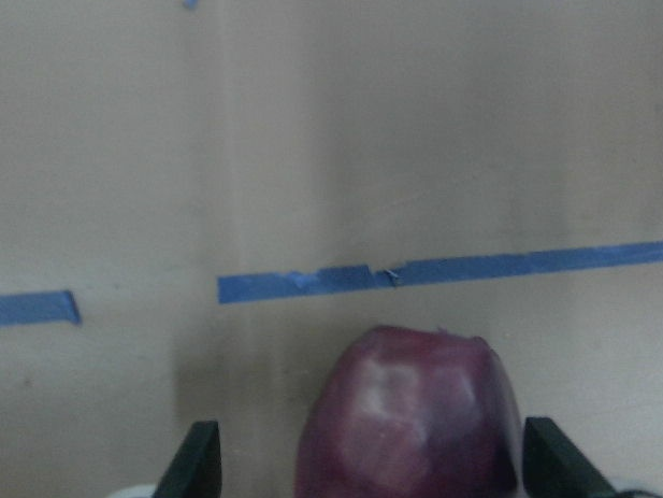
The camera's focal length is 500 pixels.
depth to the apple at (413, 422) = 6.1 in
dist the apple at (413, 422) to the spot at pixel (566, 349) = 4.2 in
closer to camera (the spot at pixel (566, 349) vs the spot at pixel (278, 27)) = the spot at pixel (278, 27)
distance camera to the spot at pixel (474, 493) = 6.0 in
